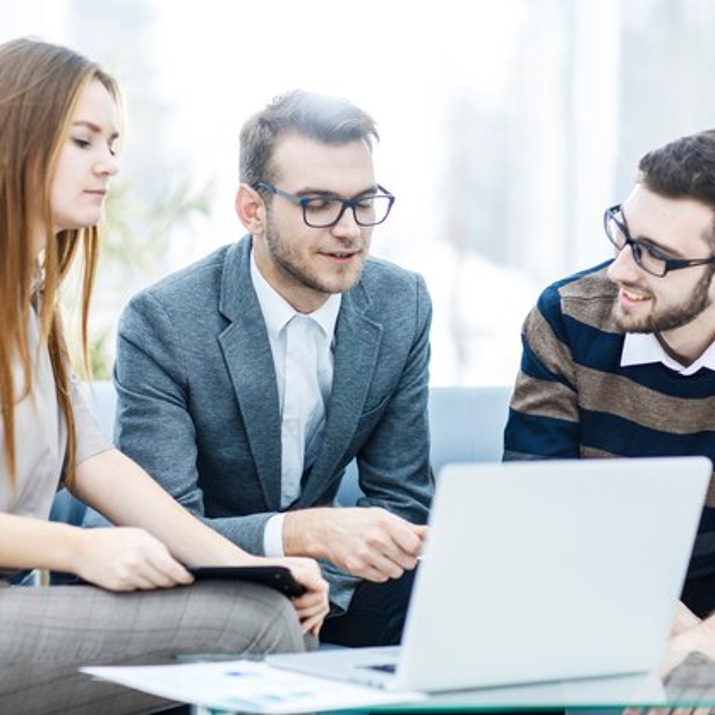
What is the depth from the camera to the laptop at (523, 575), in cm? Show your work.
Edge pixels: (379, 683), (709, 464)
Physical size across the view ~ 34.9 cm
Size in the image = sqrt((709 - 379)**2 + (683 - 464)**2) = 396 px
Focal length ~ 2520 px
Depth = focal length * physical size / size in the image = 2520 * 34.9 / 396 = 222.1 cm
